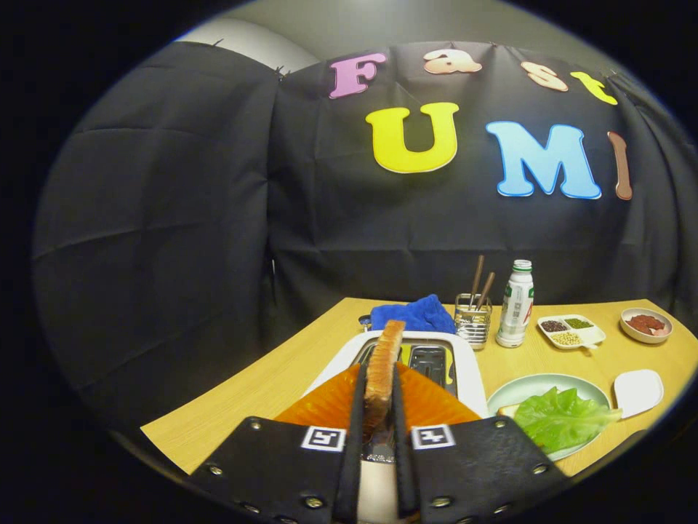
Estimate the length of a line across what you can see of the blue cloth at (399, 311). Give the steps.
Physical span ~ 16.9 cm
Endpoints: (371, 310), (449, 314)
Apparent span = sqrt((449 - 371)**2 + (314 - 310)**2) = 78 px
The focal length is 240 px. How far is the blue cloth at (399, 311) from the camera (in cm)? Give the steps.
Depth = focal length * physical span / apparent span = 240 * 16.9 / 78 = 52.0 cm
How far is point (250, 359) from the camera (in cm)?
79.6
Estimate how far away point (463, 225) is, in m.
0.66
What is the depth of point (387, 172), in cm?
68.9
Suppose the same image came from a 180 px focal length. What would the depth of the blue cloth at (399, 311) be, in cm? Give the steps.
Depth = focal length * physical span / apparent span = 180 * 16.9 / 78 = 39.0 cm
